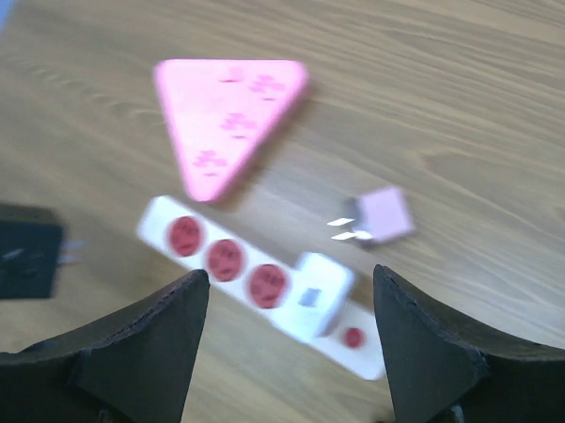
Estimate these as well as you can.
Which way along the image's horizontal axis does the black square socket adapter at (32, 232) need to go to meet the white power strip at (245, 273)? Reply with left or right.
right
Moving left or right — which one takes the gripper toward the pink power strip at (224, 105)?
left
which way should the gripper go, right or left, to line up with the white charger?
right
To bring the pink power strip at (224, 105) to the pink adapter at (379, 218), is the motion to the right or to the left in the image?
right
Does the white power strip at (245, 273) need to move down or up in the image so that it reaches the pink power strip at (224, 105)?
up
Compared to the pink adapter at (379, 218), is the white charger down or up on screen?
down
